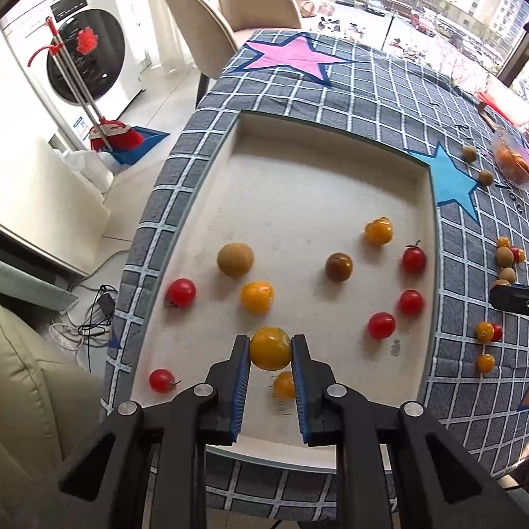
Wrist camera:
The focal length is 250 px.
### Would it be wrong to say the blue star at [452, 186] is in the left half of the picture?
yes

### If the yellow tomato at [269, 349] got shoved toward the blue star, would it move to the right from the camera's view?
yes

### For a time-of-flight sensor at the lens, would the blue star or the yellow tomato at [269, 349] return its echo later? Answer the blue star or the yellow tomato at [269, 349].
the blue star

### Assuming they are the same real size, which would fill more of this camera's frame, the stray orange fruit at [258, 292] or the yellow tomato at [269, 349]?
the yellow tomato

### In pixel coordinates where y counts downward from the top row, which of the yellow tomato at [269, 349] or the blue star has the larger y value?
the yellow tomato

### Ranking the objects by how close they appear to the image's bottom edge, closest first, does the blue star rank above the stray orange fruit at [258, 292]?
no

